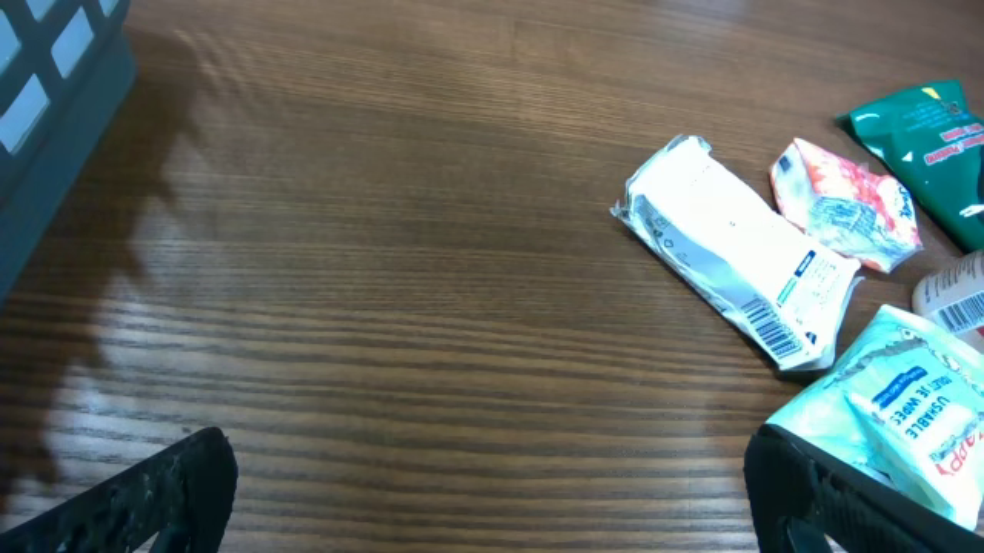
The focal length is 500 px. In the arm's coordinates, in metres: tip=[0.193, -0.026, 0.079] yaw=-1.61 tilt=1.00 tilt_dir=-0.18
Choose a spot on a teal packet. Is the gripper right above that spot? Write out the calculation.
Teal packet: at (917, 128)
Spot straight below the gripper: (430, 505)
Error right in the picture ~ 0.314 m
Error up in the picture ~ 0.240 m
Picture right, in the arm's axes = (cos(yaw), sin(yaw)) = (cos(-1.61), sin(-1.61)) = (-0.039, -0.999)
Picture up, in the arm's axes = (-sin(yaw), cos(yaw)) = (0.999, -0.039)
Move = error right * picture right + error up * picture up = 0.314 * (-0.039, -0.999) + 0.240 * (0.999, -0.039) = (0.228, -0.323) m
Goal = tip + move = (0.193, -0.026) + (0.228, -0.323) = (0.421, -0.349) m
Length of the move = sqrt(0.228**2 + (-0.323)**2) = 0.395 m
Lined up (within 0.02 m)? 0.395 >= 0.02, so no
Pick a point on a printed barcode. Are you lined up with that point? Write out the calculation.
Printed barcode: at (777, 337)
Spot straight below the gripper: (430, 505)
Error right in the picture ~ 0.154 m
Error up in the picture ~ 0.074 m
Picture right, in the arm's axes = (cos(yaw), sin(yaw)) = (cos(-1.61), sin(-1.61)) = (-0.039, -0.999)
Picture up, in the arm's axes = (-sin(yaw), cos(yaw)) = (0.999, -0.039)
Move = error right * picture right + error up * picture up = 0.154 * (-0.039, -0.999) + 0.074 * (0.999, -0.039) = (0.068, -0.157) m
Goal = tip + move = (0.193, -0.026) + (0.068, -0.157) = (0.261, -0.183) m
Length of the move = sqrt(0.068**2 + (-0.157)**2) = 0.171 m
Lined up (within 0.02 m)? 0.171 >= 0.02, so no
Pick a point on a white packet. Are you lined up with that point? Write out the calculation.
White packet: at (771, 277)
Spot straight below the gripper: (430, 505)
Error right in the picture ~ 0.152 m
Error up in the picture ~ 0.101 m
Picture right, in the arm's axes = (cos(yaw), sin(yaw)) = (cos(-1.61), sin(-1.61)) = (-0.039, -0.999)
Picture up, in the arm's axes = (-sin(yaw), cos(yaw)) = (0.999, -0.039)
Move = error right * picture right + error up * picture up = 0.152 * (-0.039, -0.999) + 0.101 * (0.999, -0.039) = (0.095, -0.156) m
Goal = tip + move = (0.193, -0.026) + (0.095, -0.156) = (0.288, -0.182) m
Length of the move = sqrt(0.095**2 + (-0.156)**2) = 0.183 m
Lined up (within 0.02 m)? 0.183 >= 0.02, so no
